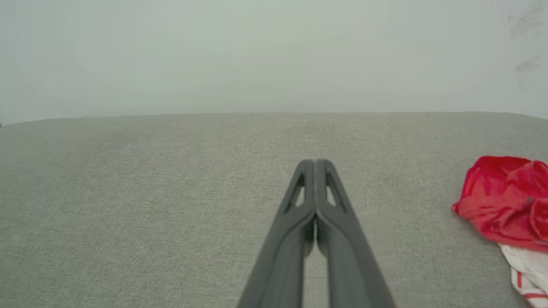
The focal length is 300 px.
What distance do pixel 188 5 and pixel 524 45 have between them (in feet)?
2.26

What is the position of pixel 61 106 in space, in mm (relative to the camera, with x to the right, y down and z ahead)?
(-578, -129, 857)

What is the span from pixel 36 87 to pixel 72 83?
124mm

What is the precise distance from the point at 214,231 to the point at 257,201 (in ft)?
0.17

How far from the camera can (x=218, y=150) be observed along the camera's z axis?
0.41m

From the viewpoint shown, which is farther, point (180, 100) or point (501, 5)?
point (180, 100)

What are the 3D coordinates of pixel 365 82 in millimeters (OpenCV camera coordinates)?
(203, -158, 626)

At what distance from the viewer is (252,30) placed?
0.62 m

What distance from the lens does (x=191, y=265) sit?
0.860 feet

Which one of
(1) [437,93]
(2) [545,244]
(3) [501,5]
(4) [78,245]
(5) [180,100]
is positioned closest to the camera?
(2) [545,244]

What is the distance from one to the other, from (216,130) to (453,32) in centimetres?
49.3

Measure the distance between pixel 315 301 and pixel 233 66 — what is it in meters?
0.56

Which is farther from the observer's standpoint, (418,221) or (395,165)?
(395,165)

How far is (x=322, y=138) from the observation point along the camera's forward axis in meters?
0.41

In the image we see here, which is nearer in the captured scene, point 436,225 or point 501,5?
point 436,225

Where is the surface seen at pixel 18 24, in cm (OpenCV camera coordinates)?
(-60.1, -30.7, 73.2)

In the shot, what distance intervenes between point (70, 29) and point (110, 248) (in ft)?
2.11

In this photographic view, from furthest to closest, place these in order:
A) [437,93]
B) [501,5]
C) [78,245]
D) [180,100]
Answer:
[180,100] → [437,93] → [501,5] → [78,245]

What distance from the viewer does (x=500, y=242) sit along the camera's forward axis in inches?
8.68

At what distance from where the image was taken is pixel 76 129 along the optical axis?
555mm

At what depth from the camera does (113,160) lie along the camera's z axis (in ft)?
1.40

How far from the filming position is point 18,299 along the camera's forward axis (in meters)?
0.27

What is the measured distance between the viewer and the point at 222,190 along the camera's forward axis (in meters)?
0.34
